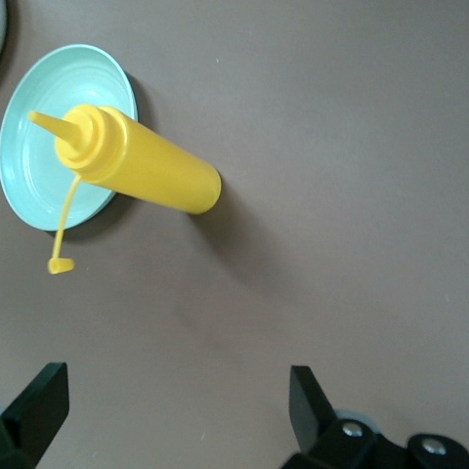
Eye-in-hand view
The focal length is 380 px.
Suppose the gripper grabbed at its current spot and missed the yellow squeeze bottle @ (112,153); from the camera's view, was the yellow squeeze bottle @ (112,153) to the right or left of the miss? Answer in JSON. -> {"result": "left"}
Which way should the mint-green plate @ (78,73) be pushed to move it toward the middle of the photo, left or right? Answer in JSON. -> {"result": "right"}
